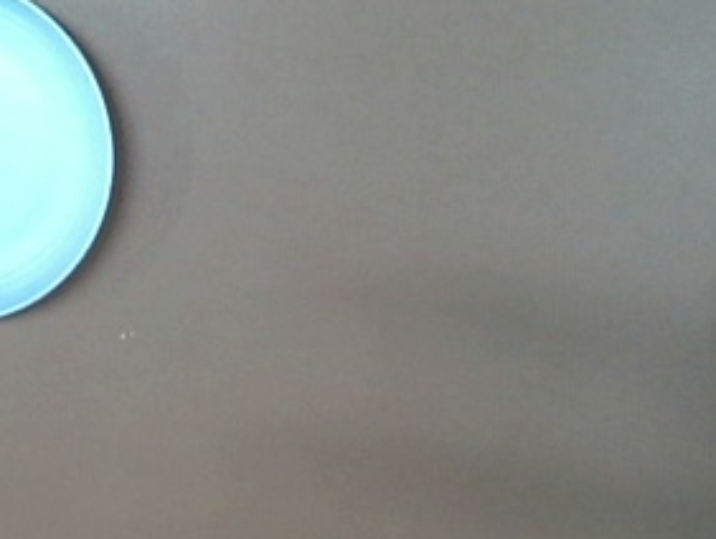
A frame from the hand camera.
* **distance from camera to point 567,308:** 63 centimeters
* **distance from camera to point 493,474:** 64 centimeters
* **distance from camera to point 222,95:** 59 centimeters
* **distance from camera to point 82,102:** 57 centimeters
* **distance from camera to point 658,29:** 61 centimeters
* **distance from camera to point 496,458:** 64 centimeters
